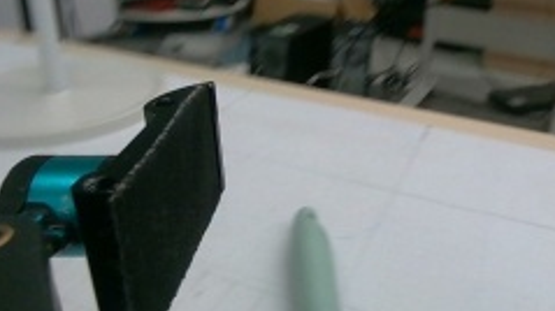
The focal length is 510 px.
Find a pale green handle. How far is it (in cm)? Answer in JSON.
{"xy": [316, 293], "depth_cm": 25.6}
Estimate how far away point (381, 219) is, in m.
0.352
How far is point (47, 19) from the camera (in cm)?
47.2
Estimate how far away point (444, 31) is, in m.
2.217
